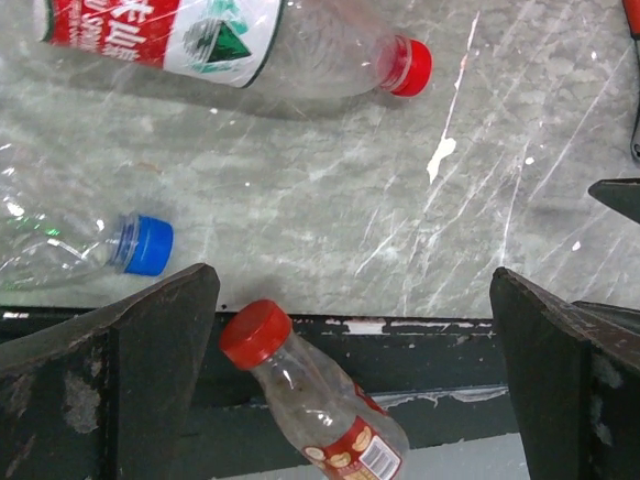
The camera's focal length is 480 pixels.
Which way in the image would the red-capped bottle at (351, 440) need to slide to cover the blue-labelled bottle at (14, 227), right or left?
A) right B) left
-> B
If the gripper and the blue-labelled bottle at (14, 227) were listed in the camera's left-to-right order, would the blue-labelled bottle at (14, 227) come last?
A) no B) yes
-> A
